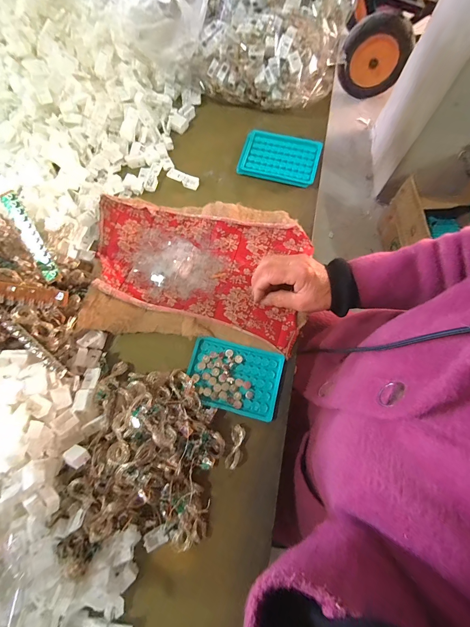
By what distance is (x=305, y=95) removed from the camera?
19.79 inches

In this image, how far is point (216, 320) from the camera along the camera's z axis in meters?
0.412

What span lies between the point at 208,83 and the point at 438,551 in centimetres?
70.8

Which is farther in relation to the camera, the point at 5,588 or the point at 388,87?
the point at 388,87

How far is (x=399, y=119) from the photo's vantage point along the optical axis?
1058 mm

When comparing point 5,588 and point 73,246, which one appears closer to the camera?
point 5,588

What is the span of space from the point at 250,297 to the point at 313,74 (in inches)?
16.79

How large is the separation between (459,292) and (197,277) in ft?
1.080

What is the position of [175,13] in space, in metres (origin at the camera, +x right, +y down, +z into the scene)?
(-0.090, -0.454, 0.432)

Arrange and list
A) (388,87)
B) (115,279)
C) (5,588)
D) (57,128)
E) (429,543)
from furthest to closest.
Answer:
1. (388,87)
2. (57,128)
3. (115,279)
4. (5,588)
5. (429,543)

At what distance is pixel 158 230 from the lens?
467mm

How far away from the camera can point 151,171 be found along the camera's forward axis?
50.7 cm

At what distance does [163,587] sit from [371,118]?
1.927 metres

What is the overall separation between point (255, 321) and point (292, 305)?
0.198ft

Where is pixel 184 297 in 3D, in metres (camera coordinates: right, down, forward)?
(-0.078, -0.024, 0.431)

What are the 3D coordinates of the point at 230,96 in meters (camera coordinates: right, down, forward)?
(-0.009, -0.416, 0.543)

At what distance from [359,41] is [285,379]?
1.704 metres

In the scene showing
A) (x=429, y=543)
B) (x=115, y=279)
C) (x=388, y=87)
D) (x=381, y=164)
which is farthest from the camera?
(x=388, y=87)

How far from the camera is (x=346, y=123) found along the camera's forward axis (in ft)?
4.714

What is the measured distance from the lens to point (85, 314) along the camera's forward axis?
1.318 feet

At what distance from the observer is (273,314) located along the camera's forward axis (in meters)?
0.420

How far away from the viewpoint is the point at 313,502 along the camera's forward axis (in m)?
0.362

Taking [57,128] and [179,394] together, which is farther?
[57,128]
